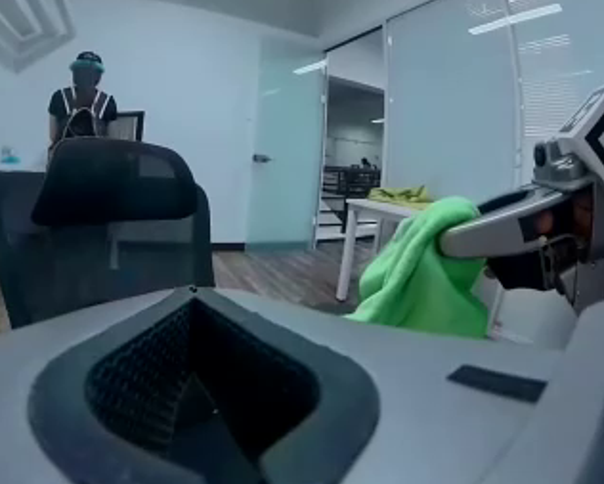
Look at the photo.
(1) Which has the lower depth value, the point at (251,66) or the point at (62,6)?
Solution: Of the two, the point at (251,66) and the point at (62,6), the one nearest the camera is the point at (62,6).
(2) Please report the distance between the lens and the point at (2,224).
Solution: Along the camera's viewing axis, the point at (2,224) is 0.35 m out.
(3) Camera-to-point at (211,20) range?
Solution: The range from the camera to the point at (211,20) is 2.32 m.
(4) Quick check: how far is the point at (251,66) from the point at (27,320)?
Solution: The segment joining the point at (251,66) and the point at (27,320) has a length of 3.13 m.
